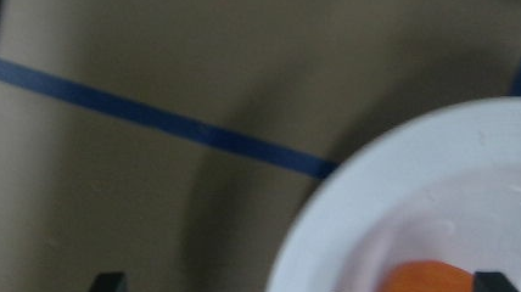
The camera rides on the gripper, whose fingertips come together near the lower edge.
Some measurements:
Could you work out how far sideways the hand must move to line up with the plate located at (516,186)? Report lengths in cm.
Right by 11.0cm
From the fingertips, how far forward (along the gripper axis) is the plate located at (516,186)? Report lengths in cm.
Approx. 10.1cm
